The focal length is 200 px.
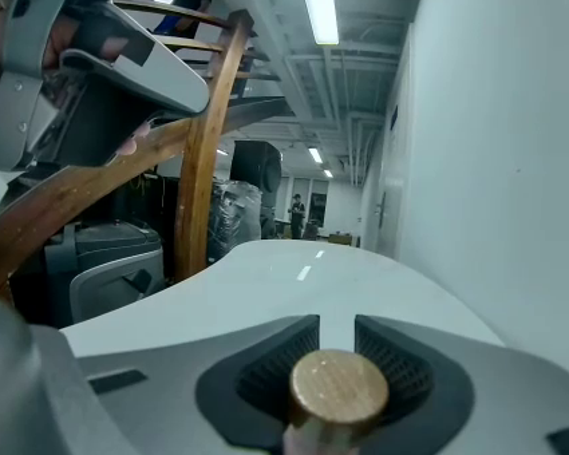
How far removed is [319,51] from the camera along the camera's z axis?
1533mm

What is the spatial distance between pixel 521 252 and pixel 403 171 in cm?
92.9

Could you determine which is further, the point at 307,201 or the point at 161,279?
the point at 307,201

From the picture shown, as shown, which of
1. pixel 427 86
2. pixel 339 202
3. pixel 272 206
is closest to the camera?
pixel 427 86

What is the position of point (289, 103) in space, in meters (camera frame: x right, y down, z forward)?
(0.009, -1.555, 2.331)

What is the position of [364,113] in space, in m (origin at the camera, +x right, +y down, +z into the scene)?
(0.923, -1.413, 2.116)

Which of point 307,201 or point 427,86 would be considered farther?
point 307,201

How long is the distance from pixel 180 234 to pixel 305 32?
188.1 centimetres

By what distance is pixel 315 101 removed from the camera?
93.73 inches

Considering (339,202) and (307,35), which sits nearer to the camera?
(307,35)

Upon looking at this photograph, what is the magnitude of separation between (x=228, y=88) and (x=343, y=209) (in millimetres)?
2667

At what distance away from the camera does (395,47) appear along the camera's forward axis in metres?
1.143

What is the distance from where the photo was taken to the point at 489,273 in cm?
22.3

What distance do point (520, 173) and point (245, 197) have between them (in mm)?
1703

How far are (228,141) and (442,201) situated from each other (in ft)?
12.018

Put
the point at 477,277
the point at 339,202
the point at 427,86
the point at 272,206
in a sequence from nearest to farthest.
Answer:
the point at 477,277
the point at 427,86
the point at 272,206
the point at 339,202

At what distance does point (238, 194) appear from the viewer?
65.29 inches

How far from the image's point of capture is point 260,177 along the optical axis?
93.54 inches

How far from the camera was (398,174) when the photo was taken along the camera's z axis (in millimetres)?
1094

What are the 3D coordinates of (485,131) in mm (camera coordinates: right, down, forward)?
(390, -196, 252)

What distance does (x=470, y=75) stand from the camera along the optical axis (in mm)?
285

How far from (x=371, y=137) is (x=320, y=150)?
35.63 inches

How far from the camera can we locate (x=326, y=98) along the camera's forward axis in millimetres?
2013
